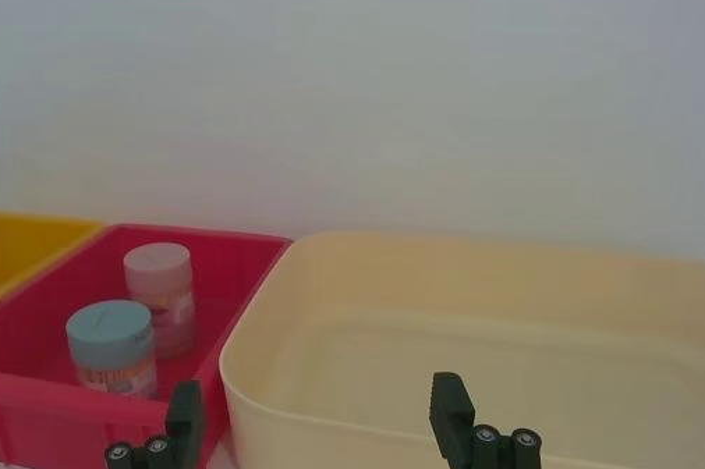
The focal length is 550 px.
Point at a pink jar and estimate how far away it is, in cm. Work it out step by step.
Pixel: (159, 266)
Edges: (155, 244), (166, 356)
Size in the image = sqrt((166 - 155)^2 + (356 - 244)^2) = 113 px
True size ≈ 8.8 cm
Distance from the camera = focal length * true size / size in the image = 550 * 8.8 / 113 = 42.8 cm
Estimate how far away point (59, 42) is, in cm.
52.4
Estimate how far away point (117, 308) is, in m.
0.342
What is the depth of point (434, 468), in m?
0.247
